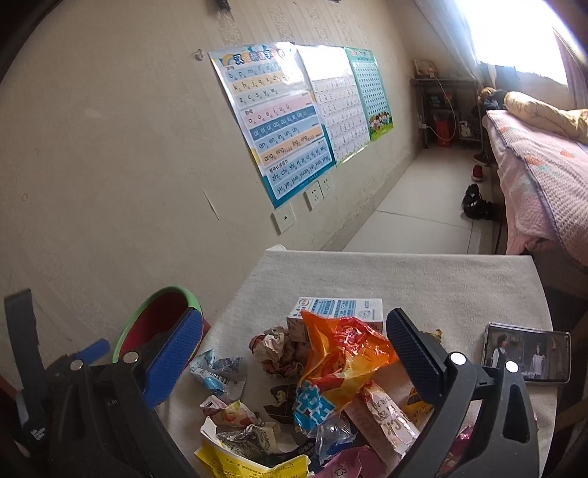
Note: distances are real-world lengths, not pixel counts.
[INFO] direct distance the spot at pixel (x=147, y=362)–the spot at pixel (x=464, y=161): 2176 mm
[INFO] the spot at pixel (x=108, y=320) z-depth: 439 mm
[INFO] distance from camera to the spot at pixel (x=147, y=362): 64 mm
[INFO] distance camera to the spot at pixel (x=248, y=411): 197 mm
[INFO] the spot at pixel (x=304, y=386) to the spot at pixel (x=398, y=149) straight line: 1698 mm
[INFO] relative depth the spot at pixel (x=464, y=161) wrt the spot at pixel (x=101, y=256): 1006 mm
